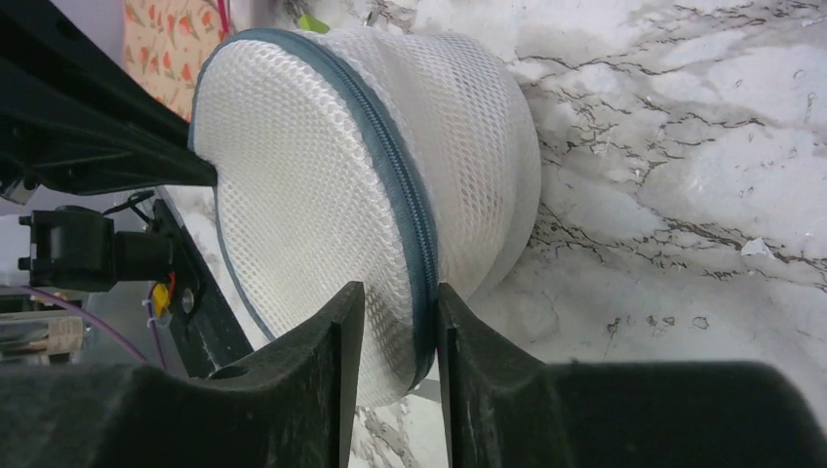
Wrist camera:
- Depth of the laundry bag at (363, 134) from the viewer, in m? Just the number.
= 0.126
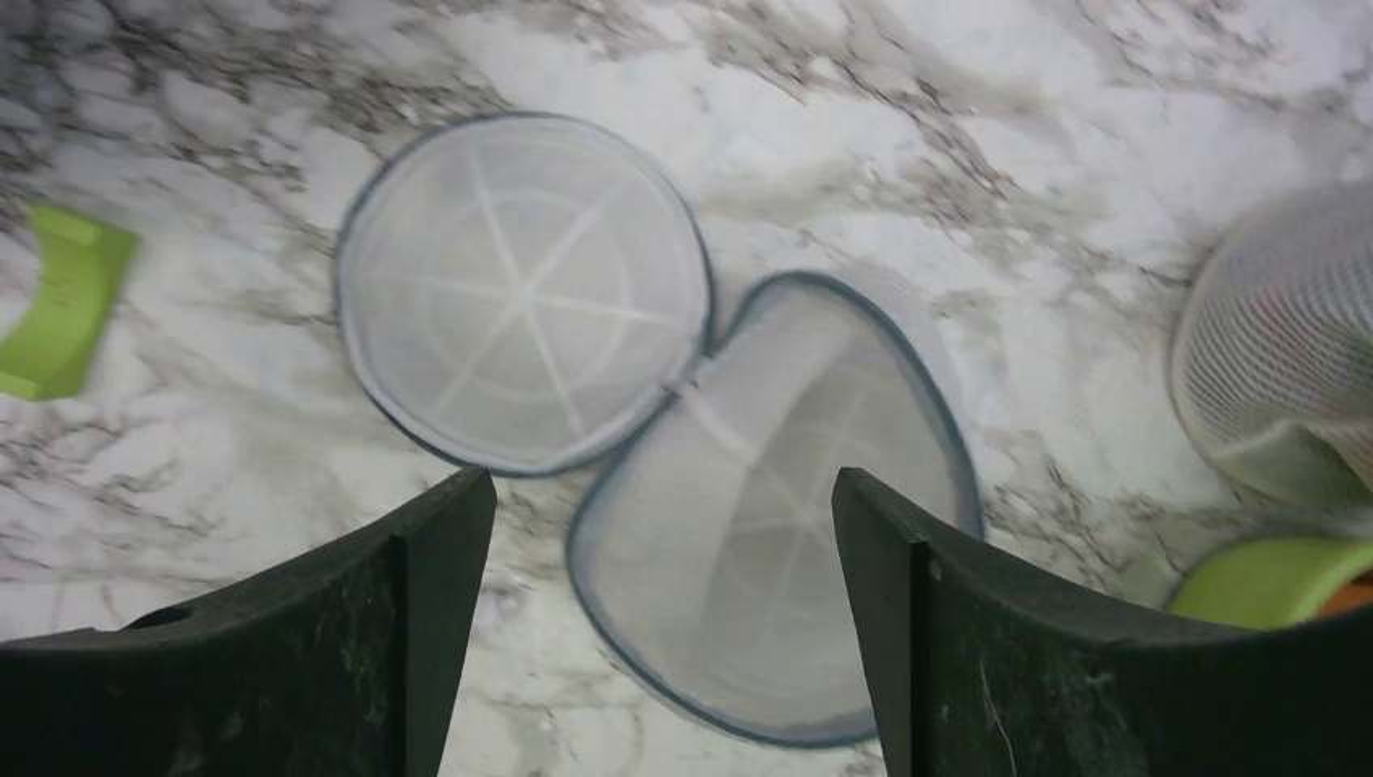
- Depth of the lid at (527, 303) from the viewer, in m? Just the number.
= 0.317
